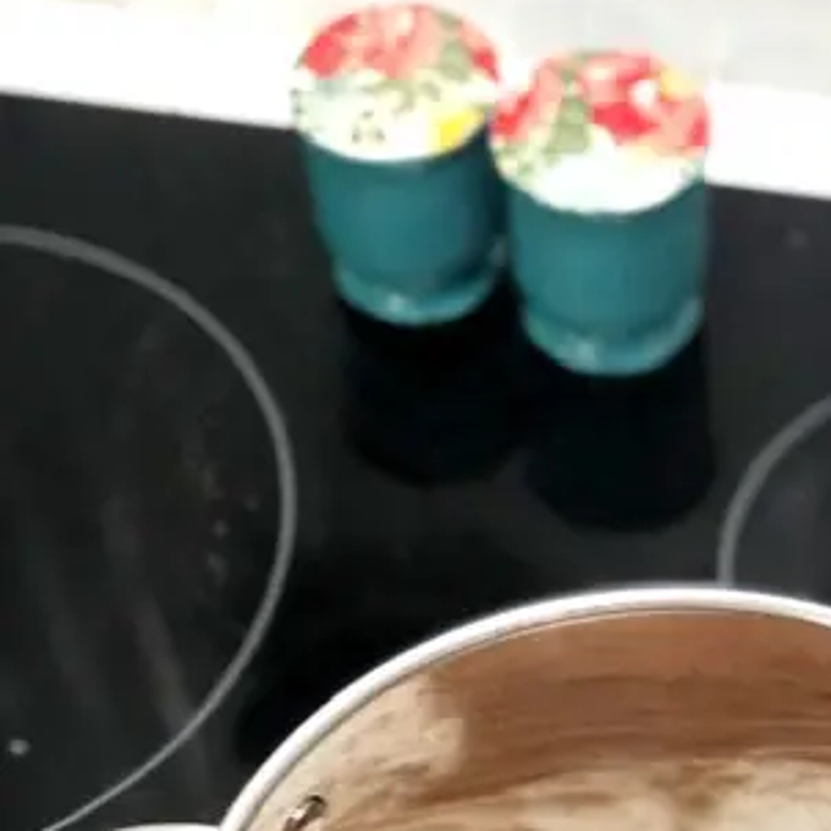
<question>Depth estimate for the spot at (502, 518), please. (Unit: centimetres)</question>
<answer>98.0 cm</answer>
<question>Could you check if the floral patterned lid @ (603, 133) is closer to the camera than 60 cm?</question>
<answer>No</answer>
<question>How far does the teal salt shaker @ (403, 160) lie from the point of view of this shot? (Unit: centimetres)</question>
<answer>94.8 cm</answer>
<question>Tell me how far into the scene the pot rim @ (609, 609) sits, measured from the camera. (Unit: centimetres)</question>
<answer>85.2 cm</answer>
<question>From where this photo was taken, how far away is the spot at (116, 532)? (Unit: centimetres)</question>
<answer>98.1 cm</answer>
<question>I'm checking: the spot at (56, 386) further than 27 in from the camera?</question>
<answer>Yes</answer>
